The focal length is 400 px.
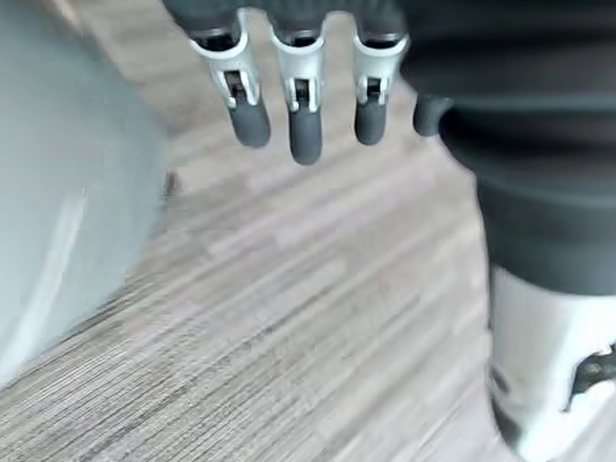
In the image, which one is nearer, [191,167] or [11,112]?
[11,112]

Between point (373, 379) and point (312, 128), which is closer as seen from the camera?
point (312, 128)

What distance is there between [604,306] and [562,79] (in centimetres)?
7.4

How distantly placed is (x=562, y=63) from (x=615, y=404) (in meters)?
1.72

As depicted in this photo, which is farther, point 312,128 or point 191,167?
point 191,167

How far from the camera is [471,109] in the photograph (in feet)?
0.31

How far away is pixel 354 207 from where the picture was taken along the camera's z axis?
72.4 centimetres

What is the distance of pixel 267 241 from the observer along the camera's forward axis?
64.9 cm

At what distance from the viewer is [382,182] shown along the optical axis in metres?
0.75

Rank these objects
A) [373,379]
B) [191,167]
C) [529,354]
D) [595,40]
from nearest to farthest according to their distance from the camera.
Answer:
[595,40] → [529,354] → [191,167] → [373,379]

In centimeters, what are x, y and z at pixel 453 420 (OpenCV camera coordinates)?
(33.1, 42.8, 88.6)

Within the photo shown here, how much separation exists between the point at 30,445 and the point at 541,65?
25.91 inches

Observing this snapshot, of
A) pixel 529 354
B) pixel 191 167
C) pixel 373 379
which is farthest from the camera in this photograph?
pixel 373 379

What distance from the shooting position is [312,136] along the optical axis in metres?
0.18

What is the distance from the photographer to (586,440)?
120.6 centimetres

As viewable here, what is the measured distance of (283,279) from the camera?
0.67 meters

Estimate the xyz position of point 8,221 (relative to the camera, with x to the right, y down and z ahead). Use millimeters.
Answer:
(-120, -4, 174)

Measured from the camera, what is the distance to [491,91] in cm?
8.0

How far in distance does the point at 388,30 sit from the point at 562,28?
0.294 feet

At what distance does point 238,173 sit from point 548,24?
575 mm

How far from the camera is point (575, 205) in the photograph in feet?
0.25

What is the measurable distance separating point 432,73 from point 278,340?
0.62 meters

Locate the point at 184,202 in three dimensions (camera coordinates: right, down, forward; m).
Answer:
(-0.173, -0.042, 0.587)
